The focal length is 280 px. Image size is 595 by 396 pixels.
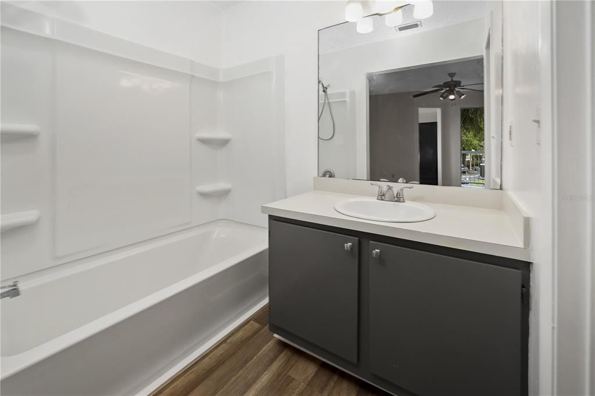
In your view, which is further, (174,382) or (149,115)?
(149,115)

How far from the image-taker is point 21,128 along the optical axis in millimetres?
1475

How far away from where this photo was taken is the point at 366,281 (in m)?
1.28

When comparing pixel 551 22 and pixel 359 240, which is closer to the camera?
pixel 551 22

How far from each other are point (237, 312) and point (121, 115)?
5.16ft

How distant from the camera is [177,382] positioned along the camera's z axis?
1431 mm

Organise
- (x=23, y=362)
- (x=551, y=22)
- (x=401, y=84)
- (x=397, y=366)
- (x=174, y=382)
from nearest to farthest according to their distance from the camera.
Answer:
1. (x=551, y=22)
2. (x=23, y=362)
3. (x=397, y=366)
4. (x=174, y=382)
5. (x=401, y=84)

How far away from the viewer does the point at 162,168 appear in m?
2.25

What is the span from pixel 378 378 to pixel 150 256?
5.60 ft

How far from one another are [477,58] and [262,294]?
2.02 m

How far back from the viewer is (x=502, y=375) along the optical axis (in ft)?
3.23

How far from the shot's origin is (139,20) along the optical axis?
2.02m

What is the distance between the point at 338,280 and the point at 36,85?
193 cm

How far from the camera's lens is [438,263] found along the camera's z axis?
3.55 ft

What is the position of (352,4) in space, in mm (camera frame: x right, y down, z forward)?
(342, -1206, 1766)

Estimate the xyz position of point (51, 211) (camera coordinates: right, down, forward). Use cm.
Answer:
(-144, 8, 166)

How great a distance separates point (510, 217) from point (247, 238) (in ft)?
6.11

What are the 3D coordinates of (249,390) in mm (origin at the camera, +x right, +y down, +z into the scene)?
(-233, 935, 1377)

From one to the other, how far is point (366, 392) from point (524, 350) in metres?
0.74

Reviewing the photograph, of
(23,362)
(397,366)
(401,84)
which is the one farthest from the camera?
(401,84)

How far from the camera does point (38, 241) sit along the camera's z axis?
1.62 metres

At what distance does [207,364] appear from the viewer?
5.10 feet

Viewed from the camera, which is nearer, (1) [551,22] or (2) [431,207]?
(1) [551,22]
